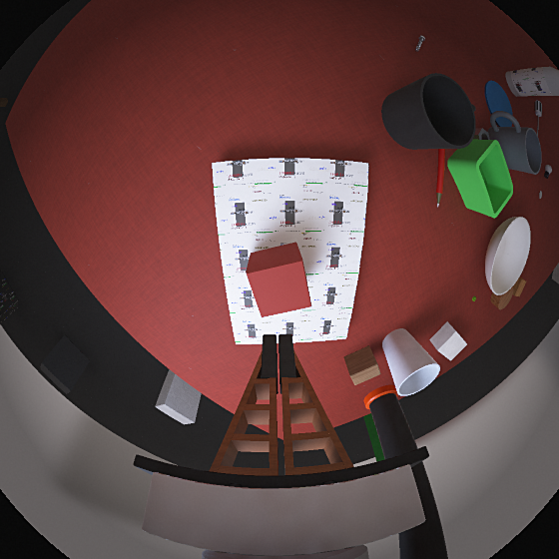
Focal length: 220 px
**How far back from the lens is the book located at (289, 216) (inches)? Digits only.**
9

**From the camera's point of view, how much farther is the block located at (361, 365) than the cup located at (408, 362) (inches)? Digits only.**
2

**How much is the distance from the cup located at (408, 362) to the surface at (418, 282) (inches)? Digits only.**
5

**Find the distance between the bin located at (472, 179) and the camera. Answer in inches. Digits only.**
7

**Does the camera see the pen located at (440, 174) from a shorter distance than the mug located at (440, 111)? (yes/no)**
No

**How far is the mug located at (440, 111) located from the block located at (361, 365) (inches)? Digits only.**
16

